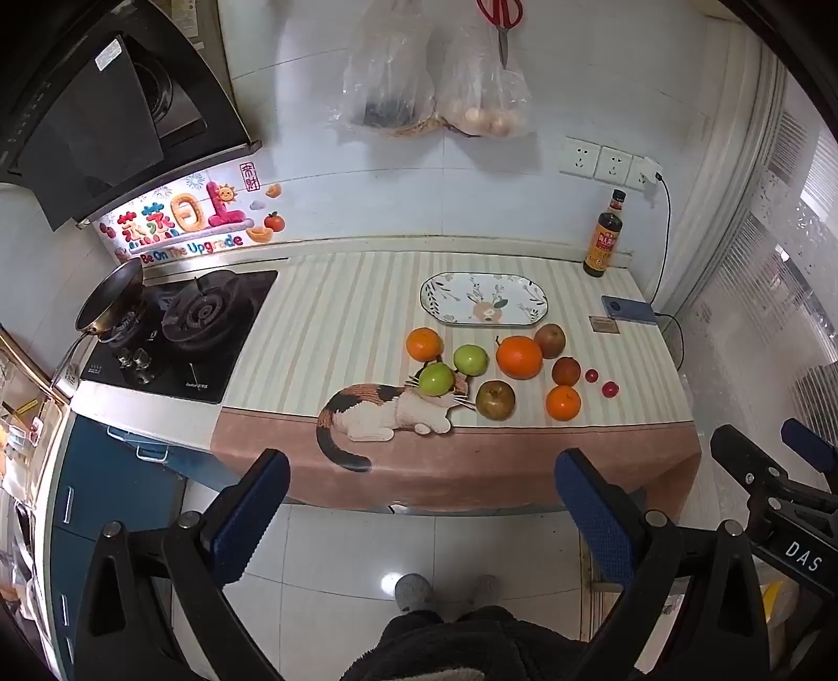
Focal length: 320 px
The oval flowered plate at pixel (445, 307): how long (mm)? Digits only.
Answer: 279
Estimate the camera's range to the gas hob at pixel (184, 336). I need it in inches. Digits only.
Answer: 24.1
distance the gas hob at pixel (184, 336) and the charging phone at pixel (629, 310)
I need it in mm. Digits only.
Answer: 1073
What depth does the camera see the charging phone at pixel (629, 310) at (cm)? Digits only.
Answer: 65.9
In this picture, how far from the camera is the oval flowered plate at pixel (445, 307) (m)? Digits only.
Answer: 0.666
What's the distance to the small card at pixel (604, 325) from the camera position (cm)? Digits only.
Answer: 64.1
